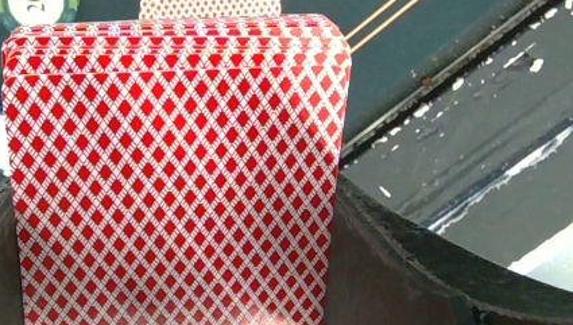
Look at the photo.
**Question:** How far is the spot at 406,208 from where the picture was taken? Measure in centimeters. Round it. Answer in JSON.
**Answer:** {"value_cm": 36}

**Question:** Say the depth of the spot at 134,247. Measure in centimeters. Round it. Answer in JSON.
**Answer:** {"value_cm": 11}

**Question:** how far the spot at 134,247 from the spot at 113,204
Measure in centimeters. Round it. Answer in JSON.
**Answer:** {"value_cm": 1}

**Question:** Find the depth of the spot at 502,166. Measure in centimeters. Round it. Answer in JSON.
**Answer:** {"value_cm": 36}

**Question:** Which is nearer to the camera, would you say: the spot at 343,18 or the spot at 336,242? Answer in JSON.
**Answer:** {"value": "spot at 336,242"}

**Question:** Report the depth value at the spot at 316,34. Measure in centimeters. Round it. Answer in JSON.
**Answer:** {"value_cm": 11}

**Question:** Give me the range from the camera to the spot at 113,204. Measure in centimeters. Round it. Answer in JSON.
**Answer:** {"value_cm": 11}

